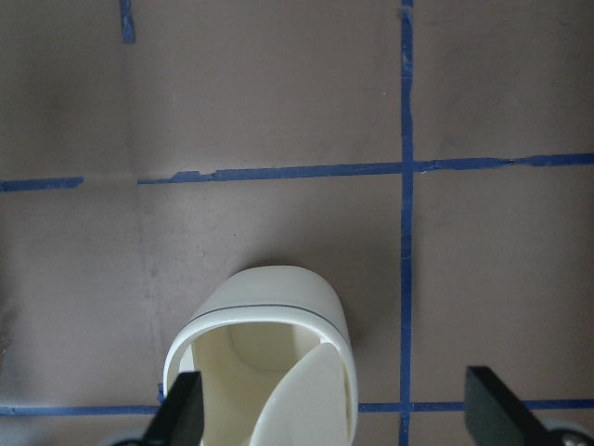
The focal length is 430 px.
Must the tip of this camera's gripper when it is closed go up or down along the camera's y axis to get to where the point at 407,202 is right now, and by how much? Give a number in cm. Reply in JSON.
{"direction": "up", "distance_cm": 7.6}

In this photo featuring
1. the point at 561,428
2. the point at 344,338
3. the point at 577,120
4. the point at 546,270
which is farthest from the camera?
the point at 561,428

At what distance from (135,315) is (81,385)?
0.330 ft

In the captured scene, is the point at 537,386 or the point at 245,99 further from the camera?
the point at 537,386

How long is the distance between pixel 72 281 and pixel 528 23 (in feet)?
1.559

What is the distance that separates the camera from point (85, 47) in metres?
0.380

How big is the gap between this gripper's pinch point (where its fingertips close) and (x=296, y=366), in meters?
0.095

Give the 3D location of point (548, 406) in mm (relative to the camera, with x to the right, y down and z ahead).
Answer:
(241, 183, 418)

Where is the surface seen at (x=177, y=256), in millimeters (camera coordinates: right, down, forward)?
(-119, 35, 410)

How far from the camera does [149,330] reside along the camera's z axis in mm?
426

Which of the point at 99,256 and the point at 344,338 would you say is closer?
the point at 344,338

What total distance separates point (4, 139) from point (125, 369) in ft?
0.822

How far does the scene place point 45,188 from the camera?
1.331 ft

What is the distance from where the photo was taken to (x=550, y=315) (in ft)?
1.314

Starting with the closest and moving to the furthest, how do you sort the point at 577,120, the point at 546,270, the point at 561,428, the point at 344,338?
1. the point at 344,338
2. the point at 577,120
3. the point at 546,270
4. the point at 561,428

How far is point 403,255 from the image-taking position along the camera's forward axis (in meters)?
0.398

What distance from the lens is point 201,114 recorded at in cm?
38.4

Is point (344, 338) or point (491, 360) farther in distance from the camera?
point (491, 360)

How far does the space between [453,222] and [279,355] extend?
0.206 m

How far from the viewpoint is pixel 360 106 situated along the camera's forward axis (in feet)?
1.230

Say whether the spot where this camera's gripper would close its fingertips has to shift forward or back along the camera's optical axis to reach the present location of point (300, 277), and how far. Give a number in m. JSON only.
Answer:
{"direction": "forward", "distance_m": 0.189}

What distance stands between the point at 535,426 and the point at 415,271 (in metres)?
0.293

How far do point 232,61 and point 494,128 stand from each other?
235 millimetres

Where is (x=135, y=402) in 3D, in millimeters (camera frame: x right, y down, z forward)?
(-172, 188, 442)

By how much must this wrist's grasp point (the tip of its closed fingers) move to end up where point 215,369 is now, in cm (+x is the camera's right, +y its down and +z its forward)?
(-8.5, 6.8, 20.7)

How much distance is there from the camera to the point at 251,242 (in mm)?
403

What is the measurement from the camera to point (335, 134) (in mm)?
380
